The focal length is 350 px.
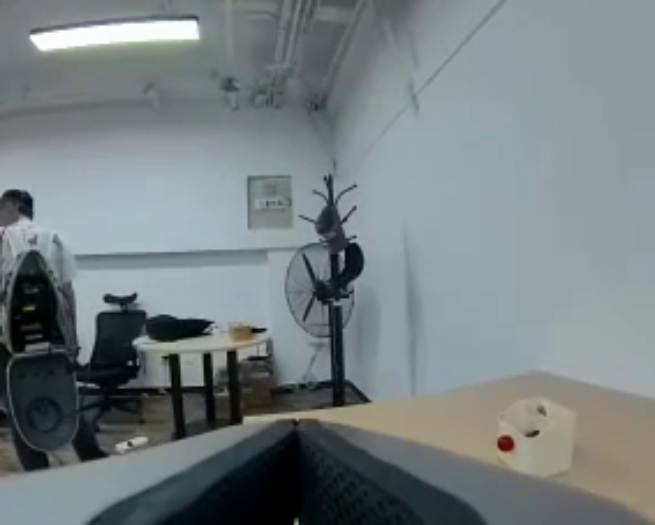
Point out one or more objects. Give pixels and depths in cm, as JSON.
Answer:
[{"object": "white holder", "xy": [538, 438], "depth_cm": 52.4}]

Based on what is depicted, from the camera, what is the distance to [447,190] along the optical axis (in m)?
1.71

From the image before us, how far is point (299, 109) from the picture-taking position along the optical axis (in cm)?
372.8

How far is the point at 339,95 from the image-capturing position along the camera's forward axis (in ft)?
11.00

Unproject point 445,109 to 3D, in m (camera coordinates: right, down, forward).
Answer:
(0.610, -0.770, 1.656)

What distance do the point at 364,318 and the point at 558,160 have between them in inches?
86.37

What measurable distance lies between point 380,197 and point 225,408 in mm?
2219

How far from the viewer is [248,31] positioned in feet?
8.80

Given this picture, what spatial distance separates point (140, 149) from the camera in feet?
10.93

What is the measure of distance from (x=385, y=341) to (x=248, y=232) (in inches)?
71.39

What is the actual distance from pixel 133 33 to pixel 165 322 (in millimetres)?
2098

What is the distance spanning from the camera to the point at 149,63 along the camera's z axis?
2933mm

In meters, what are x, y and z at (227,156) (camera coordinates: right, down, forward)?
(-1.058, -1.143, 3.537)

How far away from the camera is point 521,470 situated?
0.54m

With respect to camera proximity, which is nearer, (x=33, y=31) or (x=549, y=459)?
(x=549, y=459)

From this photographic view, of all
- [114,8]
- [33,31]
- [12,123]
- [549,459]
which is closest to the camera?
[549,459]

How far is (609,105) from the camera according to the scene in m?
0.81

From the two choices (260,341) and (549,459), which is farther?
(260,341)
